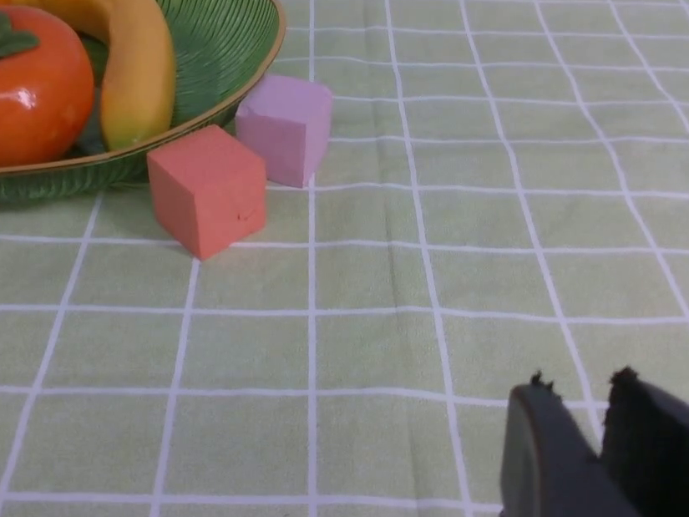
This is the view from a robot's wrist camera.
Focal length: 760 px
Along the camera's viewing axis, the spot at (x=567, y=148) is 383 mm out.
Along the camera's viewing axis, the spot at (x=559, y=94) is 421 mm out.
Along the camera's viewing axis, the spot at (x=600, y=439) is 260 mm out.
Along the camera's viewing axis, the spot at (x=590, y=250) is 328 mm out.
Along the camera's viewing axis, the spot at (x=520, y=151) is 379 mm out.
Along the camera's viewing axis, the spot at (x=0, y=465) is 236 mm out.
